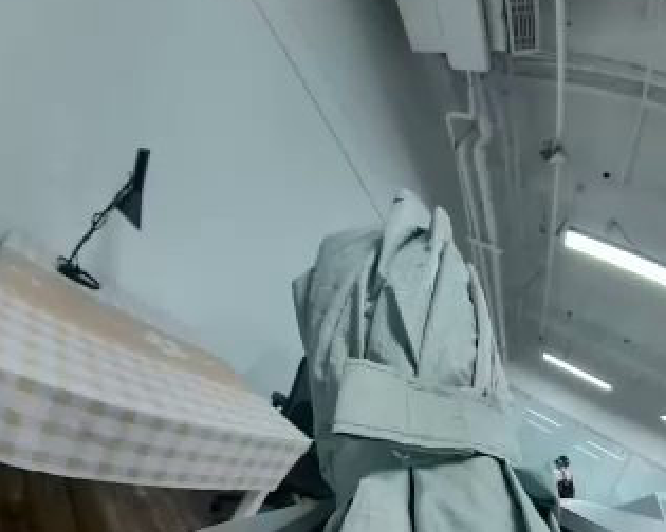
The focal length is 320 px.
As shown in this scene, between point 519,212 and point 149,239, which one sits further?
point 519,212

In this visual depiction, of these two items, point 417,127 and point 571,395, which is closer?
point 417,127

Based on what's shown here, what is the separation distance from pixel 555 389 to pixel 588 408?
0.71 meters

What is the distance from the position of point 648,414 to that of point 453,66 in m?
5.87

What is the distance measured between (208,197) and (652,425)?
6591 millimetres

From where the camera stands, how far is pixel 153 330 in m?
1.22

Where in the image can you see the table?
[79,383]

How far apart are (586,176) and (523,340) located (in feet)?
10.87

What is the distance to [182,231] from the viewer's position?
164.4 centimetres

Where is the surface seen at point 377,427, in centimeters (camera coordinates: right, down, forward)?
(1.2, 5.0, 9.0)

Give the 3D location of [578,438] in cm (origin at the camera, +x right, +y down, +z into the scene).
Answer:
(382.4, 268.2, 356.3)

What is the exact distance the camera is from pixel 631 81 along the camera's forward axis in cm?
136.9

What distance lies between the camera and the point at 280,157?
1869mm

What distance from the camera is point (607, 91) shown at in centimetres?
153.6

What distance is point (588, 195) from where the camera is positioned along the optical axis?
240.5 centimetres

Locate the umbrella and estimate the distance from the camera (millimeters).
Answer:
(428, 497), 72 millimeters

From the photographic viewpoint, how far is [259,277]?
2.01 metres

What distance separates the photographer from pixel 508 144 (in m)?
2.26

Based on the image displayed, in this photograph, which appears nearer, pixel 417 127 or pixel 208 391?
pixel 208 391
